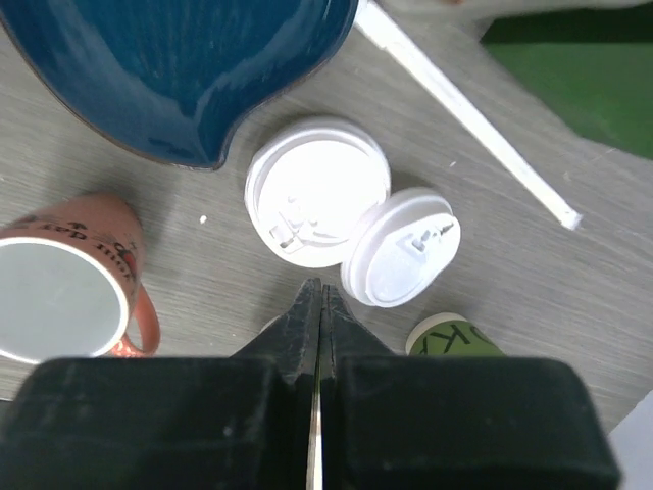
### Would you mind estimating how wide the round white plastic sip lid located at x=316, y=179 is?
7.2 centimetres.

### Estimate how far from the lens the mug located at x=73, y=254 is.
16.6 centimetres.

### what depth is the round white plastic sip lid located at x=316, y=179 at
23.2 centimetres.

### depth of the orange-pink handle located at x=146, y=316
24.1 centimetres.

